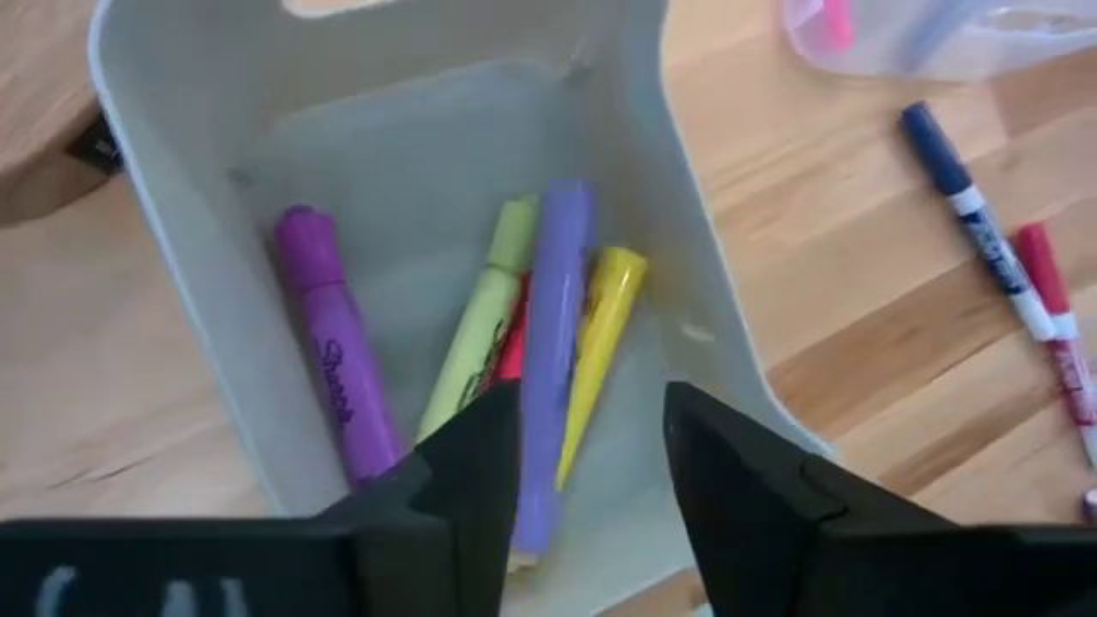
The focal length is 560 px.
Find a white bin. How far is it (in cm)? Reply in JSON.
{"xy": [398, 112], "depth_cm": 19.6}
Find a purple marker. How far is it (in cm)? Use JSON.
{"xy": [348, 367], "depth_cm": 17.2}
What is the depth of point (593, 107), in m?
0.204
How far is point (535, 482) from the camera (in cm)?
18.5
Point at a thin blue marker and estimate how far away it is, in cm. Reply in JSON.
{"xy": [931, 144], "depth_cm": 25.5}
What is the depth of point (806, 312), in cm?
24.5
